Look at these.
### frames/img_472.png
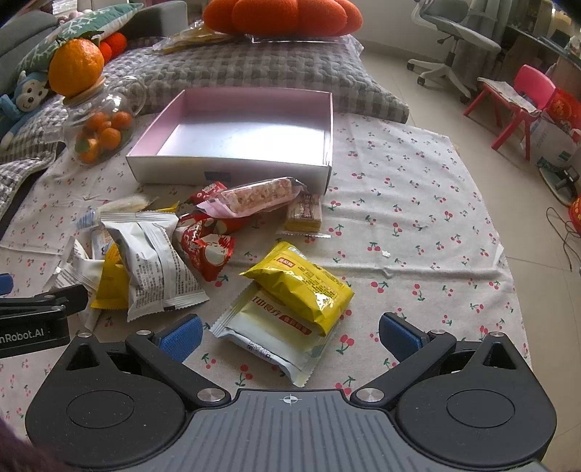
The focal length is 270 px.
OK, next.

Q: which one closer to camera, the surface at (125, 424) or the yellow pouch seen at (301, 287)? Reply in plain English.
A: The surface at (125, 424), I think.
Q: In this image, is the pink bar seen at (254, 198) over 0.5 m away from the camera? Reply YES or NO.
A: NO
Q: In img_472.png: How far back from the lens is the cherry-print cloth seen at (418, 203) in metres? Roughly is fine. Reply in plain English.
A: Maybe 0.31 m.
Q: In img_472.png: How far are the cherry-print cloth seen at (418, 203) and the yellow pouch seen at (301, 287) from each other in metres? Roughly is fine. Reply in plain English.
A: That's roughly 0.20 m.
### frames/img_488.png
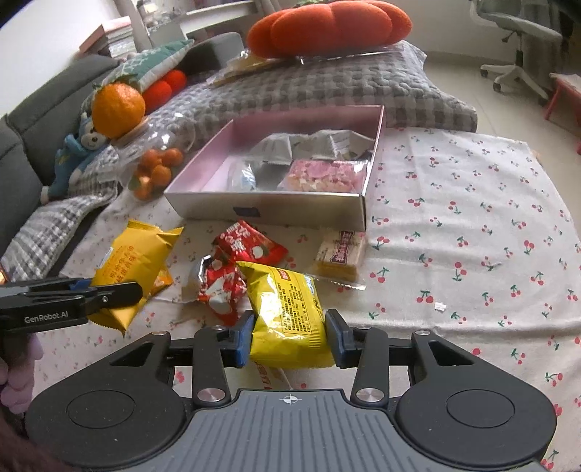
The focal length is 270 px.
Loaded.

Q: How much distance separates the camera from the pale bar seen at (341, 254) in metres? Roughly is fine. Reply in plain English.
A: That's 0.22 m.
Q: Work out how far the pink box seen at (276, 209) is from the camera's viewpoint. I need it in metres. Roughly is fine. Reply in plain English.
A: Its depth is about 0.26 m.
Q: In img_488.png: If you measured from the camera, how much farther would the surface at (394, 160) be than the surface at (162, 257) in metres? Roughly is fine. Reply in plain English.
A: The surface at (394, 160) sits 0.08 m further back.
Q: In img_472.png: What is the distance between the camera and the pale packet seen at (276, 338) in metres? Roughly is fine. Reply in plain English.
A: The pale packet seen at (276, 338) sits about 0.20 m away.
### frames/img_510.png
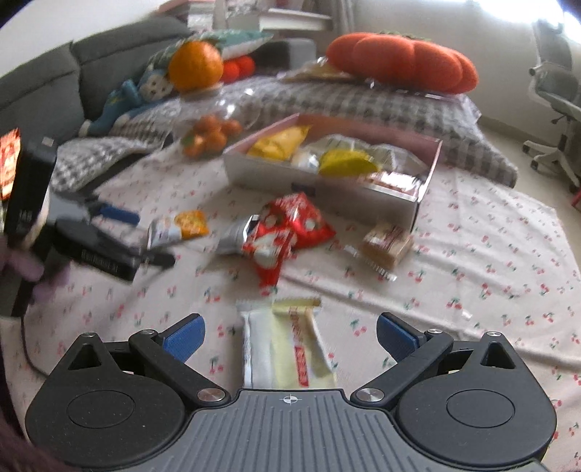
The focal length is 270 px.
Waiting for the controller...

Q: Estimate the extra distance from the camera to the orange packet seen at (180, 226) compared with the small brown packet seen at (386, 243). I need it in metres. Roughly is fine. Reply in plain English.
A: Around 0.06 m deeper.
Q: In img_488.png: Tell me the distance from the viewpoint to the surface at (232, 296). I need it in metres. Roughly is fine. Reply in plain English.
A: 0.20 m, roughly.
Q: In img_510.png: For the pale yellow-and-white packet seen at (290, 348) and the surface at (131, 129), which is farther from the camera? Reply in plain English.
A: The surface at (131, 129), I'd say.
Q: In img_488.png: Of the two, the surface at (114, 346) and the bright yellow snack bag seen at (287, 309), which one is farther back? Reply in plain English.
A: It's the surface at (114, 346).
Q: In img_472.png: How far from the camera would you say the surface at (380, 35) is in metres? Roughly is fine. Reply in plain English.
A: 1.54 m from the camera.
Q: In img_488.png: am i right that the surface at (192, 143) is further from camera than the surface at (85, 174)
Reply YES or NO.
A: NO
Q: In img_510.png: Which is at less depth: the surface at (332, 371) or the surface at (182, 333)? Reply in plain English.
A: It's the surface at (182, 333).
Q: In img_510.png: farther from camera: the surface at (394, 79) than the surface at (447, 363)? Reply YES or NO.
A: YES
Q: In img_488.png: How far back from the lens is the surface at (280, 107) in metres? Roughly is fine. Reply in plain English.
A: About 0.40 m.
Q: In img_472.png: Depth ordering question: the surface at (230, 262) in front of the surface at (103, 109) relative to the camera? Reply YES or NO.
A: YES
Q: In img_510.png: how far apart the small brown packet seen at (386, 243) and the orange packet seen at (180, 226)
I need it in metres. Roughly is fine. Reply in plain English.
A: Around 0.21 m, point to point.
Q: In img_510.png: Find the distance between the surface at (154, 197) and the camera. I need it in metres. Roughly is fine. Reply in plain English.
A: 0.36 m, roughly.
